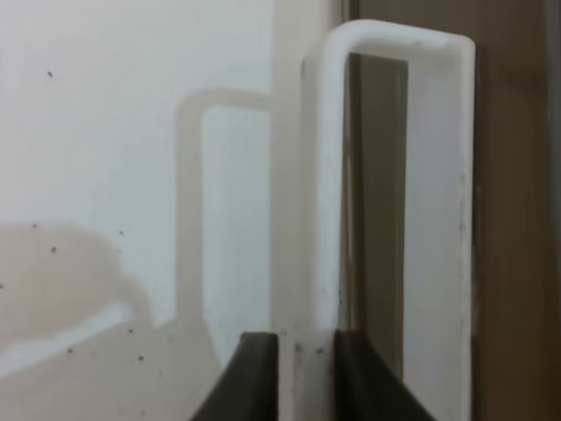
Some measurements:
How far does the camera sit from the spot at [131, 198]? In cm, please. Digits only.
16.9
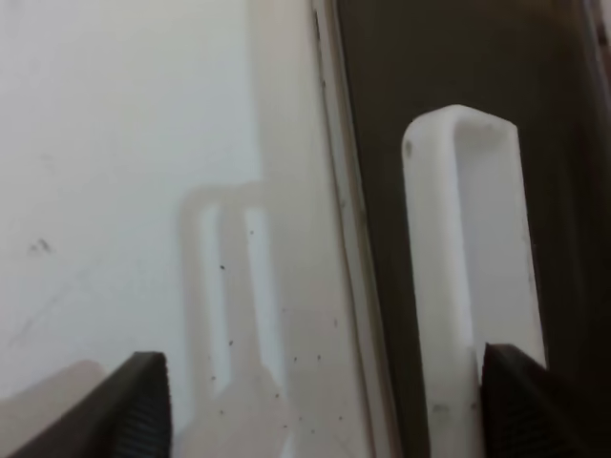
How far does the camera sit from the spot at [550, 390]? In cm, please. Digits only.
9.5
